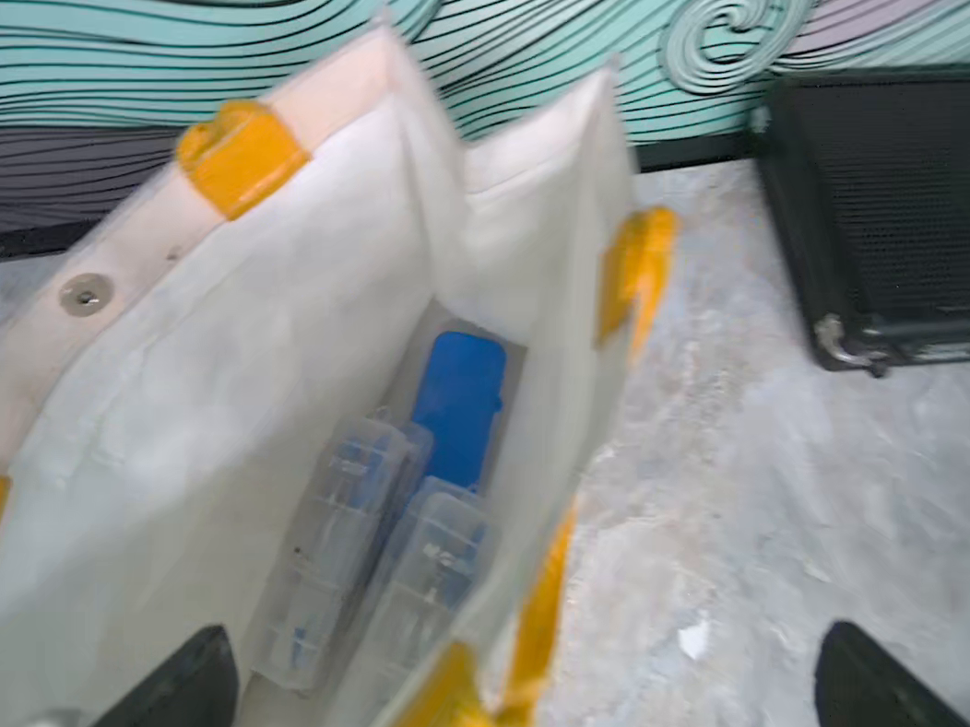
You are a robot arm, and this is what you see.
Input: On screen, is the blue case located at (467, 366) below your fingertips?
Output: no
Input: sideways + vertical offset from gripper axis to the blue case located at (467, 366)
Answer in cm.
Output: left: 3.7 centimetres, then down: 12.7 centimetres
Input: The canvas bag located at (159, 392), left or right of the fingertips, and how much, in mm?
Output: left: 145 millimetres
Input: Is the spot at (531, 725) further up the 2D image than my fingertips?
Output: no
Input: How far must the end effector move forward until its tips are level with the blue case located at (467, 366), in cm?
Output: 26.7 centimetres
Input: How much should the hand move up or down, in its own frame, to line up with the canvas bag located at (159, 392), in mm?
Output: down: 56 millimetres
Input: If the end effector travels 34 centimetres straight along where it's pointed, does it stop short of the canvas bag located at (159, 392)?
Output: no
